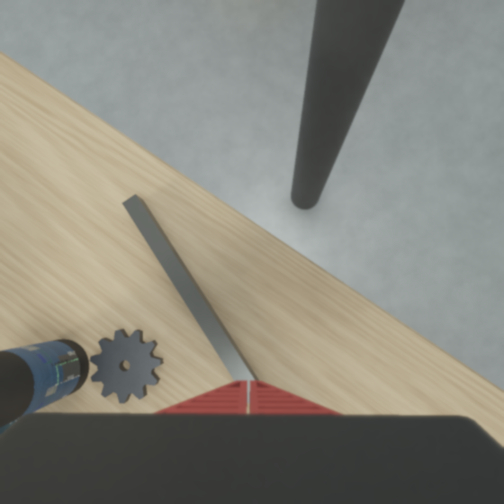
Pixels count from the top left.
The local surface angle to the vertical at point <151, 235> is 90 degrees.
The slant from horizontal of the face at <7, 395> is 71 degrees.
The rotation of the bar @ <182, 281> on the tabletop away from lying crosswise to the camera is 56 degrees.
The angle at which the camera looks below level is 83 degrees.
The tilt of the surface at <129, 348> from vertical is 90 degrees.
